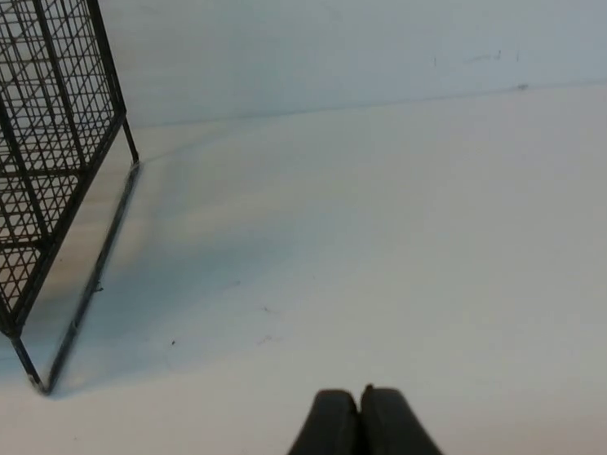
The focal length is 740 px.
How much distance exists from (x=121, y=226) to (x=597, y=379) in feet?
0.991

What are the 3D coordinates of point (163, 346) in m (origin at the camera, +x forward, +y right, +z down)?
(0.381, -0.072, 0.061)

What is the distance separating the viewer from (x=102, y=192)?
20.54 inches

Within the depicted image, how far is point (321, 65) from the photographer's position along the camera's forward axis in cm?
55.9

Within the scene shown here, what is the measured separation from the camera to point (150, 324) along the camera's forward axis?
39.7 cm

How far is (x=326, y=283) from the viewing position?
1.341ft

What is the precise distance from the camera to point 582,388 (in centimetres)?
32.5

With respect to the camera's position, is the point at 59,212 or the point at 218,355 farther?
the point at 59,212

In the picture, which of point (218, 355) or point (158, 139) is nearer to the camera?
point (218, 355)

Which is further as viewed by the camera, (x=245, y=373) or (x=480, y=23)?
(x=480, y=23)

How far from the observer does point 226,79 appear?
564 millimetres

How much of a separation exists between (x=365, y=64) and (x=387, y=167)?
0.097 metres

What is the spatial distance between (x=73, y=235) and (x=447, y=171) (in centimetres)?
24.7

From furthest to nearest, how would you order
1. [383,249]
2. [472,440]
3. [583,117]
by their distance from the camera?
1. [583,117]
2. [383,249]
3. [472,440]

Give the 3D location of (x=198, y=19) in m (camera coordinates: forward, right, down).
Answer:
(0.535, -0.074, -0.148)

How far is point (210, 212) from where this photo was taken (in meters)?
0.483

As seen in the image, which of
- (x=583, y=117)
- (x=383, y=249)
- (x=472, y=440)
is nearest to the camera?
(x=472, y=440)

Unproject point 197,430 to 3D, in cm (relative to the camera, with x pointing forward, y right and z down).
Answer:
(33.1, -4.7, 9.1)

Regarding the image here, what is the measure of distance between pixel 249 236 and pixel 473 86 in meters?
0.233

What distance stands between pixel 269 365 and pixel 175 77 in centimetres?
28.1

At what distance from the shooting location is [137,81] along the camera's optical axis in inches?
22.16

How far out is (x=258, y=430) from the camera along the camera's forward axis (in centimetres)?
32.7

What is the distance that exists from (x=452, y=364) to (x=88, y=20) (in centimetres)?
34.1
